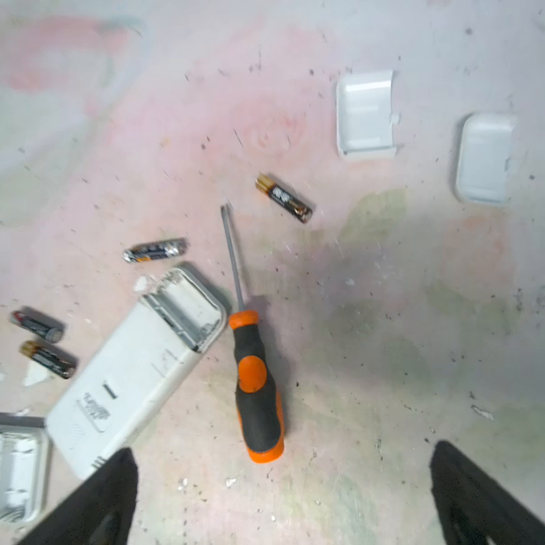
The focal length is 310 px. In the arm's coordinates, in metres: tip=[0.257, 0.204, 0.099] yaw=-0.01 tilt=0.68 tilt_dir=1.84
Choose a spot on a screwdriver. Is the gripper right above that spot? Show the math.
Screwdriver: pixel (259, 398)
Spot straight below the gripper: (311, 404)
Gap right in the image ≈ -0.026 m
Gap up in the image ≈ 0.006 m
Image right, in the arm's axes = (cos(yaw), sin(yaw)) = (cos(-0.01), sin(-0.01)) = (1.000, -0.010)
Image up, in the arm's axes = (-sin(yaw), cos(yaw)) = (0.010, 1.000)
Move = gap right × image right + gap up × image up = -0.026 × (1.000, -0.010) + 0.006 × (0.010, 1.000) = (-0.026, 0.006) m
New position = tip + move = (0.257, 0.204) + (-0.026, 0.006) = (0.231, 0.210) m
Distance to move = √((-0.026)² + 0.006²) = 0.027 m
Lined up (within 0.02 m)? 0.027 ≥ 0.02, so no
